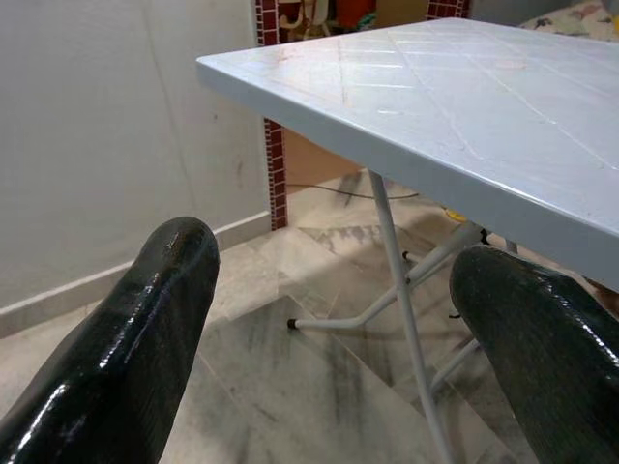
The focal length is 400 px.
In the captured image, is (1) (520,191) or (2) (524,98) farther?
(2) (524,98)

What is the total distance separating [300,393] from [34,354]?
0.723 m

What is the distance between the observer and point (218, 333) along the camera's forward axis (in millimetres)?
1110

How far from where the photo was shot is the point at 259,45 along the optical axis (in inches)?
45.39

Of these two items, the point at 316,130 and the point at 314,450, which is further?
the point at 314,450

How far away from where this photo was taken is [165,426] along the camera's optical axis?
0.239 ft

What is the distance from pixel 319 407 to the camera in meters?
0.934

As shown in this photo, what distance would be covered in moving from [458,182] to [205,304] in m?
0.297

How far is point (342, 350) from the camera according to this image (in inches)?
41.62

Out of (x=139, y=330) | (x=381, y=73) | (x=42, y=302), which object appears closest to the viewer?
(x=139, y=330)

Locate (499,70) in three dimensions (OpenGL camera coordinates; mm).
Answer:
(292, 254, -622)

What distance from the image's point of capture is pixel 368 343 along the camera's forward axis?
1073 millimetres

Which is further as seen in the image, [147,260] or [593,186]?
[593,186]

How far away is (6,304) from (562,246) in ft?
4.251

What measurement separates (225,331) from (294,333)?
0.195m

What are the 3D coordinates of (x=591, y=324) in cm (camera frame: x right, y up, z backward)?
(4.5, -1.5, -6.5)

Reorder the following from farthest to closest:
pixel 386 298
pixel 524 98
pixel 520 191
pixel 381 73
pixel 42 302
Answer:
pixel 42 302 > pixel 386 298 > pixel 381 73 > pixel 524 98 > pixel 520 191

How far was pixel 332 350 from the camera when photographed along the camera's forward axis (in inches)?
41.65

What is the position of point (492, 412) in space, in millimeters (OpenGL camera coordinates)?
(416, -424, -918)

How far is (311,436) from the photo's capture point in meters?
0.884

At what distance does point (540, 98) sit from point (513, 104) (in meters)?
0.053

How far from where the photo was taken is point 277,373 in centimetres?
100.5

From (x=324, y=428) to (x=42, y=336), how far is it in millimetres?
821
